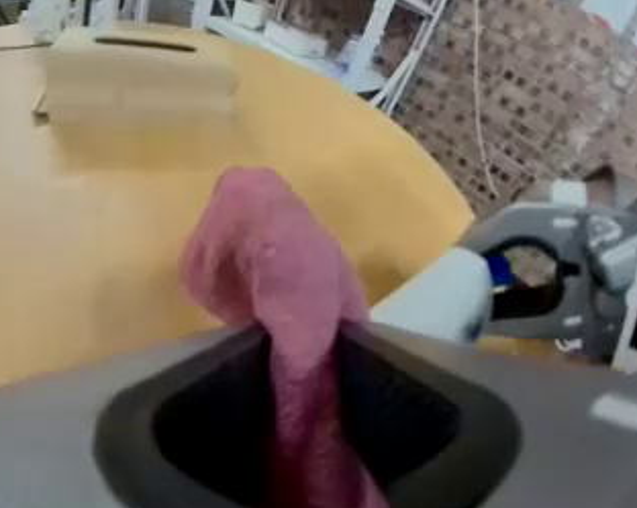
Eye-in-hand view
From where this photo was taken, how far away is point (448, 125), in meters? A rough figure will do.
1.40 meters from the camera.
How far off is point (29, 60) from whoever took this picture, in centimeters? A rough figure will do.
29 centimeters from the camera.
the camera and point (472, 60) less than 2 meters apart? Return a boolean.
True
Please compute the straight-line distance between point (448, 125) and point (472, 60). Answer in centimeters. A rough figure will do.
Around 34 centimeters.
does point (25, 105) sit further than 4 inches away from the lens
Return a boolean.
True
